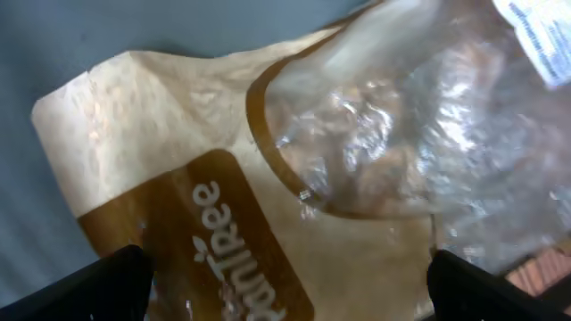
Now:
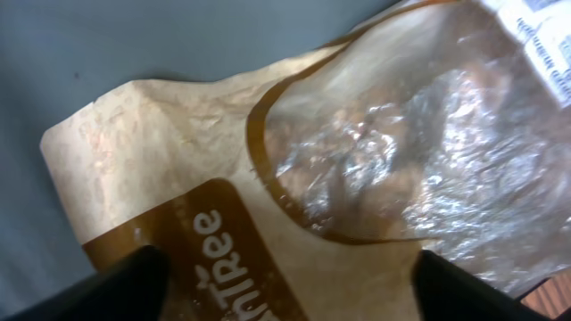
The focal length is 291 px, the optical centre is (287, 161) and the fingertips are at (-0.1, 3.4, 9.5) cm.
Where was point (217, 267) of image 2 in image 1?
[215, 239]
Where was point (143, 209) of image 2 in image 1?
[140, 181]
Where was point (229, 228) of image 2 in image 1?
[228, 199]
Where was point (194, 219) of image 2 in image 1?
[193, 190]
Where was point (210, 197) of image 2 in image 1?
[209, 168]
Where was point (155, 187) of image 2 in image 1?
[154, 158]
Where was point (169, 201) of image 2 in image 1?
[168, 172]
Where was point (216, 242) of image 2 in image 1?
[215, 214]
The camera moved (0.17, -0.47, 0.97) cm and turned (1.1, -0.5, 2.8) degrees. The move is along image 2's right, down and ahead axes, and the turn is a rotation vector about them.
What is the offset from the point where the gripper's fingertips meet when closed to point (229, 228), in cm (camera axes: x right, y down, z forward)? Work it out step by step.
Same point in image 1: (228, 199)
Lens distortion: small
With the camera's turn undone = (228, 199) rotated by (-1.1, 0.5, -2.8) degrees = (233, 207)
Disparity in y = 207 - 228 = -21 px
Pixels from centre = 207 - 161 = 46 px
Depth = (focal length * move down - pixels from centre * move ahead) / disparity = (291 * (-0.47) - 46 * 0.97) / (-21) = (-136.77 - 44.62) / (-21) = -181.39 / (-21) = 8.6 cm
Right of the camera = (x - centre x) * depth / focal length = (229 - 287) * 8.6 / 291 = -1.7 cm
Down from the camera = (y - centre y) * depth / focal length = (228 - 161) * 8.6 / 291 = 2.0 cm
From the fingertips = (right, down, depth) - fingertips = (-1.7, 2.0, 8.6) - (-0.1, 3.4, 9.5) = (-1.6, -1.4, -0.9) cm
Between the fingers? maybe
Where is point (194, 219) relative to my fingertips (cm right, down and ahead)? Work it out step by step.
Same point in image 1: (193, 190)
Lens distortion: small
With the camera's turn undone = (193, 190) rotated by (-1.1, 0.5, -2.8) degrees = (197, 200)
Disparity in y = 200 - 219 = -19 px
Pixels from centre = 200 - 161 = 39 px
Depth = (focal length * move down - pixels from centre * move ahead) / disparity = (291 * (-0.47) - 39 * 0.97) / (-19) = (-136.77 - 37.83) / (-19) = -174.6 / (-19) = 9.2 cm
Right of the camera = (x - centre x) * depth / focal length = (194 - 287) * 9.2 / 291 = -2.9 cm
Down from the camera = (y - centre y) * depth / focal length = (219 - 161) * 9.2 / 291 = 1.8 cm
From the fingertips = (right, down, depth) - fingertips = (-2.9, 1.8, 9.2) - (-0.1, 3.4, 9.5) = (-2.8, -1.6, -0.3) cm
Between the fingers? maybe
